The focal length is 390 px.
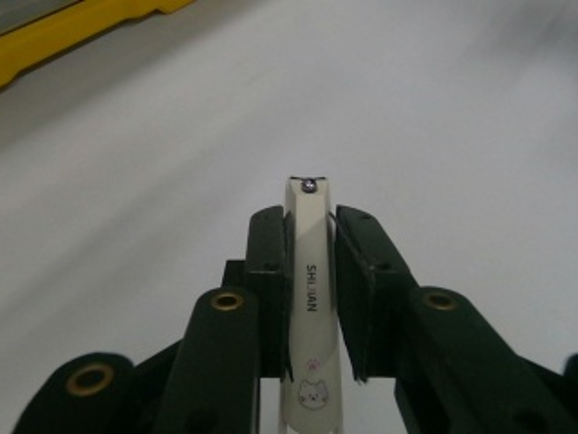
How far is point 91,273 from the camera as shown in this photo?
0.172m

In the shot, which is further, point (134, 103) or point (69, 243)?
point (134, 103)

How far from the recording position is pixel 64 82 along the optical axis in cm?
22.9

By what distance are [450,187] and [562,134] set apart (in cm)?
10.3

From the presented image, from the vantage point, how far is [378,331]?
0.077 m

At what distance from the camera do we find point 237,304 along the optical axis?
0.232ft

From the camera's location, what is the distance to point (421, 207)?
220 mm

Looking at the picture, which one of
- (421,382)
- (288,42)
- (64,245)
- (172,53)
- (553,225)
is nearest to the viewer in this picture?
(421,382)

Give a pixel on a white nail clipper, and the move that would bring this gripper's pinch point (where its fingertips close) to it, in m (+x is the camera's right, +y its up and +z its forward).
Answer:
(307, 279), offset (0.000, -0.007, -0.022)

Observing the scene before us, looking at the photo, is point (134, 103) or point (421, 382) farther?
point (134, 103)

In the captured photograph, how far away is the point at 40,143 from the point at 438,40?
0.935ft

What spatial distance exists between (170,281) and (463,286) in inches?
5.59

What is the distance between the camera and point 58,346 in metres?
0.155

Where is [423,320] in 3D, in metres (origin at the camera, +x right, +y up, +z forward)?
(0.022, -0.017, 0.067)

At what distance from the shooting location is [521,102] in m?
0.280

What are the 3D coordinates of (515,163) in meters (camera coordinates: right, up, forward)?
(0.140, 0.033, 0.248)

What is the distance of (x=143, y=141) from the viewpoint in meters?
0.215

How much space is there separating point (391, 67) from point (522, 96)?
95 mm
